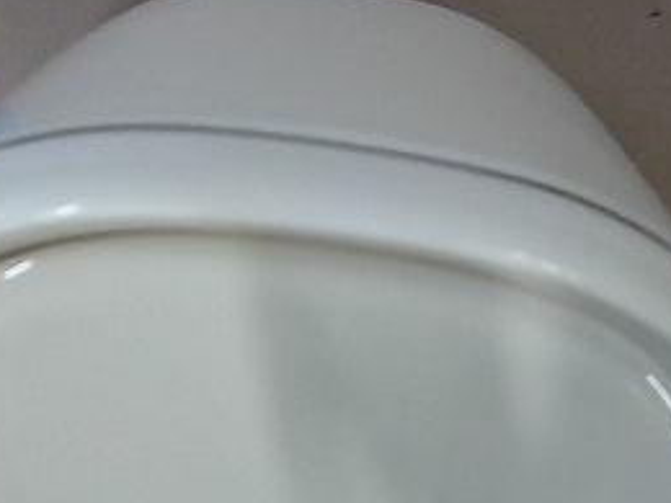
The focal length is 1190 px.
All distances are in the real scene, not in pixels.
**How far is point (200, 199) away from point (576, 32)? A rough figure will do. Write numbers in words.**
fifteen centimetres

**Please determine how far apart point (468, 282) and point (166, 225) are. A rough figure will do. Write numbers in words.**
three centimetres

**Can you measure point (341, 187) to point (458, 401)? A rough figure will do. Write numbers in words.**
three centimetres

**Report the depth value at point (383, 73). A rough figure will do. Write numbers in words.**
eighteen centimetres

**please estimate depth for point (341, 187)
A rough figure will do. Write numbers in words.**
twelve centimetres

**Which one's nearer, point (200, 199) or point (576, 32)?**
point (200, 199)

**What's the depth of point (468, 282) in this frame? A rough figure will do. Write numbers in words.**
thirteen centimetres

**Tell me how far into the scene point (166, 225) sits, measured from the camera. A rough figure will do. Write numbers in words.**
twelve centimetres

